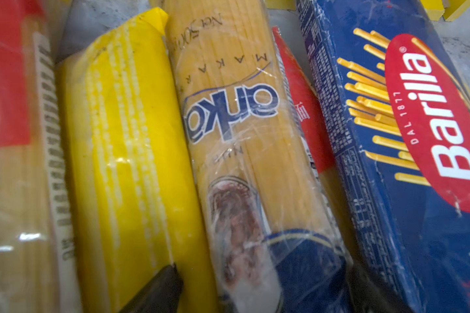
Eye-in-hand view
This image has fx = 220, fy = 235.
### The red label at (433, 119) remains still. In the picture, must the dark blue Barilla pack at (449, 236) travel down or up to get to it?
up

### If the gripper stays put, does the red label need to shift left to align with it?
yes

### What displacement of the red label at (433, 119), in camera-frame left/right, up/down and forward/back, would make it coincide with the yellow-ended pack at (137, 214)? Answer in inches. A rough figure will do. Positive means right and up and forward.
-5, -2, -1

